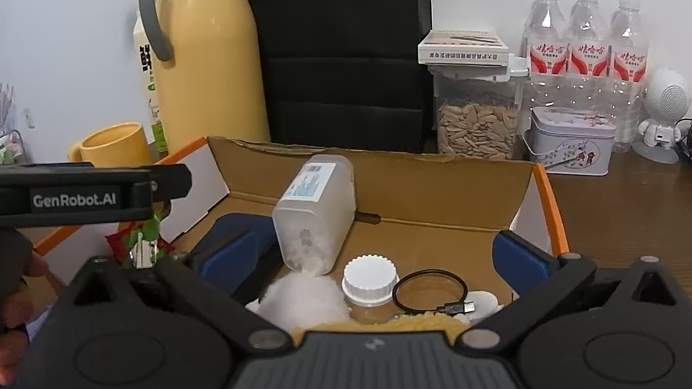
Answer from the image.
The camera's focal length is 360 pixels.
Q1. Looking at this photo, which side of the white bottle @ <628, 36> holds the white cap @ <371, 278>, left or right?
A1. Left

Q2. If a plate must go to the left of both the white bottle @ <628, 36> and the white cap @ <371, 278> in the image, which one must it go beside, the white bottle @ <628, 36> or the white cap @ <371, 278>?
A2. The white cap

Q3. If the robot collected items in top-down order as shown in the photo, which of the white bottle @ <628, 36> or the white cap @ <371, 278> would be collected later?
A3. The white cap

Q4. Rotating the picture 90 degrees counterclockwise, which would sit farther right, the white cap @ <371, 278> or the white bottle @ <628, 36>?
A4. The white cap

